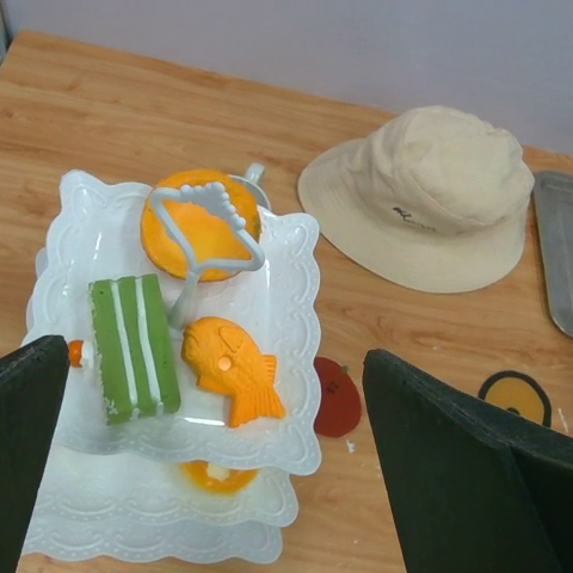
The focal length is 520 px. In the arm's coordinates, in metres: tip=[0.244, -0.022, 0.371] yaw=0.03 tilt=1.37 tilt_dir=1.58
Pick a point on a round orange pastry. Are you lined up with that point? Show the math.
Round orange pastry: pixel (213, 239)
Going straight down, the gripper lands at: (182, 437)
Error right in the picture ≈ 0.007 m
Error up in the picture ≈ 0.091 m
Picture right, in the arm's axes = (cos(yaw), sin(yaw)) = (cos(0.03), sin(0.03)) = (1.000, 0.030)
Picture up, in the arm's axes = (-sin(yaw), cos(yaw)) = (-0.030, 1.000)
Move = error right × picture right + error up × picture up = 0.007 × (1.000, 0.030) + 0.091 × (-0.030, 1.000) = (0.004, 0.091) m
Target = tip + move = (0.244, -0.022) + (0.004, 0.091) = (0.248, 0.069) m
Distance to move = √(0.004² + 0.091²) = 0.091 m
Lined up (within 0.02 m)? 0.091 ≥ 0.02, so no
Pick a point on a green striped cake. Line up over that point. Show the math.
Green striped cake: pixel (128, 309)
Going straight down, the gripper lands at: (182, 437)
Error right in the picture ≈ -0.030 m
Error up in the picture ≈ 0.051 m
Picture right, in the arm's axes = (cos(yaw), sin(yaw)) = (cos(0.03), sin(0.03)) = (1.000, 0.030)
Picture up, in the arm's axes = (-sin(yaw), cos(yaw)) = (-0.030, 1.000)
Move = error right × picture right + error up × picture up = -0.030 × (1.000, 0.030) + 0.051 × (-0.030, 1.000) = (-0.032, 0.050) m
Target = tip + move = (0.244, -0.022) + (-0.032, 0.050) = (0.212, 0.028) m
Distance to move = √((-0.032)² + 0.050²) = 0.059 m
Lined up before moving (within 0.02 m)? 0.059 ≥ 0.02, so no
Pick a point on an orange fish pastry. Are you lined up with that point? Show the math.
Orange fish pastry: pixel (234, 370)
Going straight down, the gripper lands at: (182, 437)
Error right in the picture ≈ 0.022 m
Error up in the picture ≈ 0.031 m
Picture right, in the arm's axes = (cos(yaw), sin(yaw)) = (cos(0.03), sin(0.03)) = (1.000, 0.030)
Picture up, in the arm's axes = (-sin(yaw), cos(yaw)) = (-0.030, 1.000)
Move = error right × picture right + error up × picture up = 0.022 × (1.000, 0.030) + 0.031 × (-0.030, 1.000) = (0.021, 0.032) m
Target = tip + move = (0.244, -0.022) + (0.021, 0.032) = (0.265, 0.010) m
Distance to move = √(0.021² + 0.032²) = 0.038 m
Lined up (within 0.02 m)? 0.038 ≥ 0.02, so no
